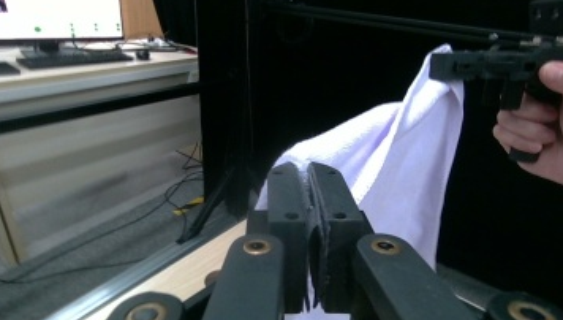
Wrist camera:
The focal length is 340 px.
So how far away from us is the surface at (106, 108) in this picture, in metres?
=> 1.02
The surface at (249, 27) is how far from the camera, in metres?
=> 1.25
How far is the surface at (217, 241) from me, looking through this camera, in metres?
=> 0.64
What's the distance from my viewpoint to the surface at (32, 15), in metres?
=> 1.39
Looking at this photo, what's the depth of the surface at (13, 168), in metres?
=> 1.22
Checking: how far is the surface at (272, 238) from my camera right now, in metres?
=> 0.07
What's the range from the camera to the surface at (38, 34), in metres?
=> 1.43
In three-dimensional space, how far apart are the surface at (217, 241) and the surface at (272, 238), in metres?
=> 0.59
